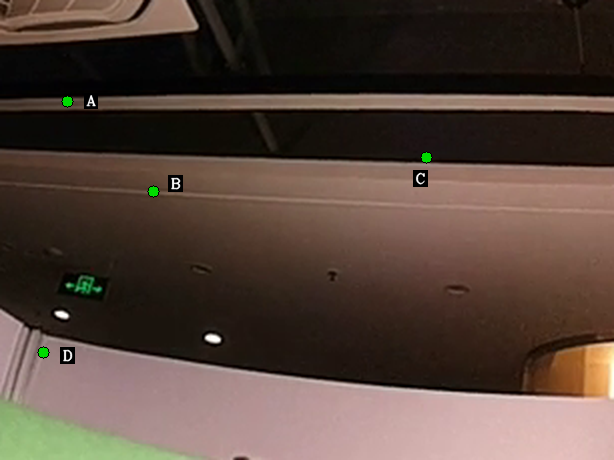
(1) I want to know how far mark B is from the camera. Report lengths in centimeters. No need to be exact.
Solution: 293 centimeters
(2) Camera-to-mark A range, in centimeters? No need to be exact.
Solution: 244 centimeters
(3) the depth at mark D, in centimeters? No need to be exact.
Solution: 105 centimeters
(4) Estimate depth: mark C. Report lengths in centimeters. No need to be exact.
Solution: 251 centimeters
